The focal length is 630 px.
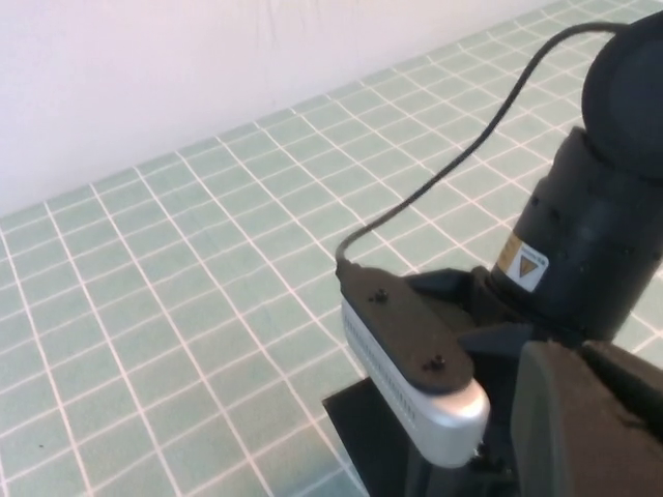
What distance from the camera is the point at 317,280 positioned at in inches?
20.41

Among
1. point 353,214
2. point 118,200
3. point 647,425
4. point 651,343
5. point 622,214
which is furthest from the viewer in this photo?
point 118,200

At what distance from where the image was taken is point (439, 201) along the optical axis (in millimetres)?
577

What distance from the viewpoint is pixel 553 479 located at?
0.066 meters

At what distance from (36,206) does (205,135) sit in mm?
187

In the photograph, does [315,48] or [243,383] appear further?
[315,48]

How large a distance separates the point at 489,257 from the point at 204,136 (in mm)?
347

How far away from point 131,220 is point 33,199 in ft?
0.360

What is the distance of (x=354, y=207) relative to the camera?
22.97 inches

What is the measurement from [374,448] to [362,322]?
0.129 meters

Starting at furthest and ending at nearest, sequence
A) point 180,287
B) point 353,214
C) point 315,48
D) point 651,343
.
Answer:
point 315,48 > point 353,214 > point 180,287 > point 651,343

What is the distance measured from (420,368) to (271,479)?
0.220 meters

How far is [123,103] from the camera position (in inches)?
24.50

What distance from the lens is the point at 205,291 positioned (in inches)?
20.55

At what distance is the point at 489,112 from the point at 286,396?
406 millimetres

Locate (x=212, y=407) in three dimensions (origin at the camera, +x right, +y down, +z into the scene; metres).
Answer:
(-0.080, 0.101, 0.437)

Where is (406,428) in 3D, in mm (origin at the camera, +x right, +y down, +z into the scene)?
(26, 55, 209)

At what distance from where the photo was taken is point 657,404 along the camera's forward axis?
0.282 ft

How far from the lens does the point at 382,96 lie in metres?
0.727

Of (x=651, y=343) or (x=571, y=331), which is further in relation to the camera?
(x=651, y=343)

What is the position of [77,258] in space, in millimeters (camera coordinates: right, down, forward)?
(-226, -4, 570)

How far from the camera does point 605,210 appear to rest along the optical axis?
9.46 inches

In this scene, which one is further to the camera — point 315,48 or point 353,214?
point 315,48
